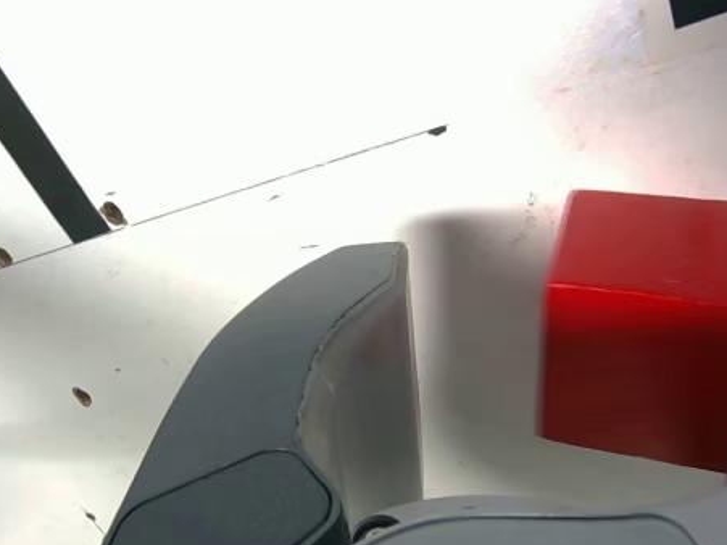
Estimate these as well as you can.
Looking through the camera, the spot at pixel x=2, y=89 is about 19.3 centimeters away.
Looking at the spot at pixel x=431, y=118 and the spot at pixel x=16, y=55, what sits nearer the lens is the spot at pixel x=431, y=118.
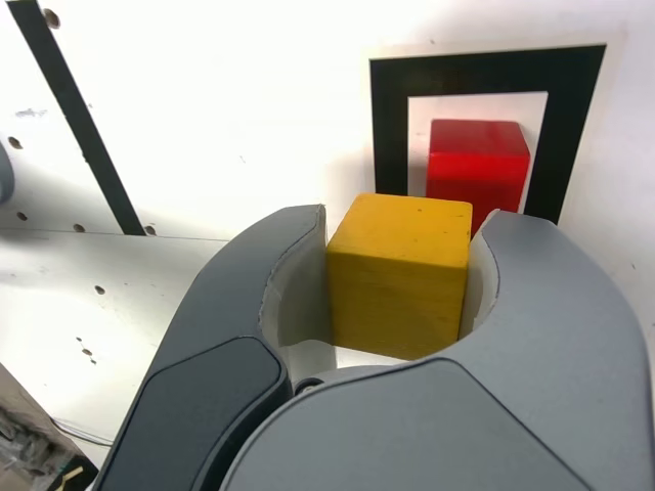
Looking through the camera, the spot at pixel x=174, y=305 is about 33.4 centimeters away.
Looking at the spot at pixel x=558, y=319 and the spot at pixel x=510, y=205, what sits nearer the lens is the spot at pixel x=558, y=319.
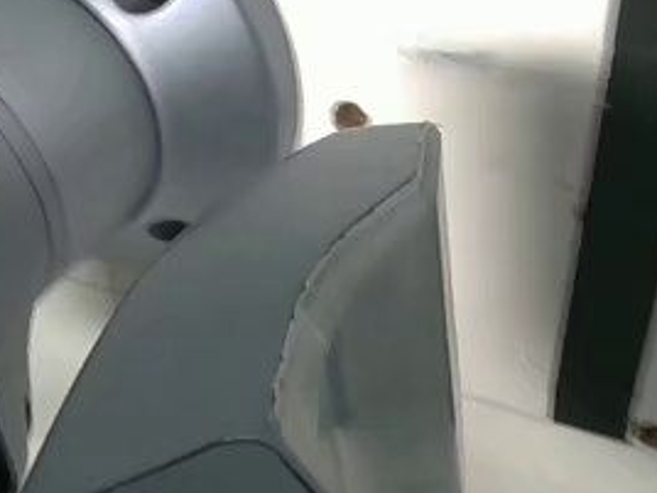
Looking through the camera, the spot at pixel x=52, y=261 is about 18.4 centimeters away.
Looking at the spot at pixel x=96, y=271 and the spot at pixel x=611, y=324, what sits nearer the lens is the spot at pixel x=611, y=324.
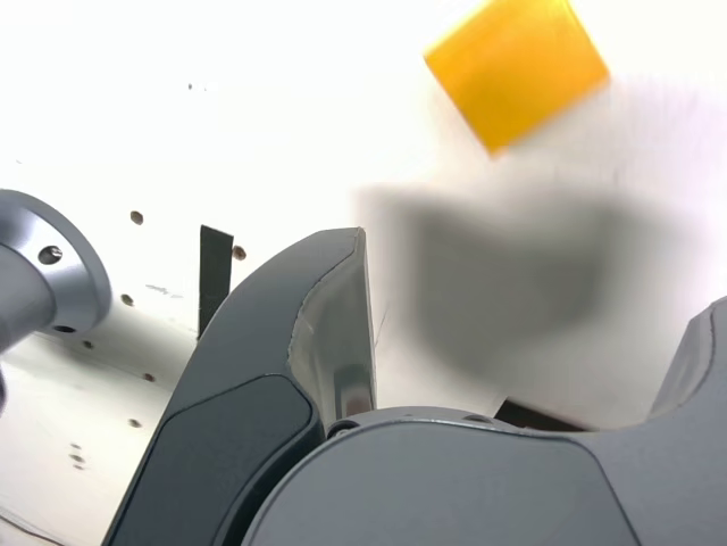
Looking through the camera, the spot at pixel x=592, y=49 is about 15.4 centimeters away.
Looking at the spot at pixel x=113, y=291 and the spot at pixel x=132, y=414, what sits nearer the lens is the spot at pixel x=113, y=291.
